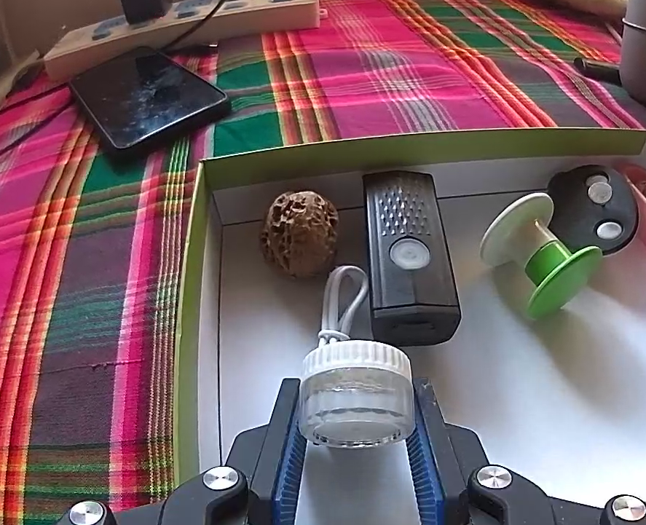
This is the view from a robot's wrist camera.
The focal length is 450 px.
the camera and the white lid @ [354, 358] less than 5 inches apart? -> yes
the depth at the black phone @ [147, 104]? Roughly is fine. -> 10 inches
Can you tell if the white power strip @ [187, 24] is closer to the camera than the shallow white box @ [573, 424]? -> no
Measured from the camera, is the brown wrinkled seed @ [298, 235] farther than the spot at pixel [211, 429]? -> yes
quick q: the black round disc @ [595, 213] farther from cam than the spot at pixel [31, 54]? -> no
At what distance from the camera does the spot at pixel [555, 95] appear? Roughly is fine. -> 10 inches
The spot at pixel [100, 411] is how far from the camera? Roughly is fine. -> 5 inches
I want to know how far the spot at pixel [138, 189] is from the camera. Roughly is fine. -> 8 inches
